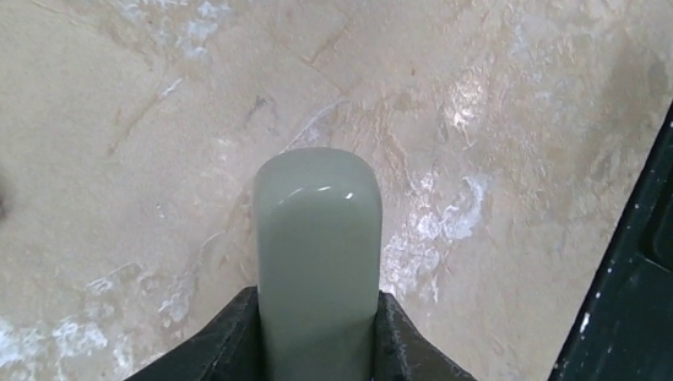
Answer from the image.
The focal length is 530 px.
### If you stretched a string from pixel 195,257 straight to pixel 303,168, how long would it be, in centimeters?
approx 14.1 centimeters

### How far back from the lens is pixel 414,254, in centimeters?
I'd say 25.0 centimeters.

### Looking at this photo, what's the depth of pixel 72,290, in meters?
Approximately 0.224 meters.

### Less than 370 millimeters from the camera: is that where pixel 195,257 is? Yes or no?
Yes.

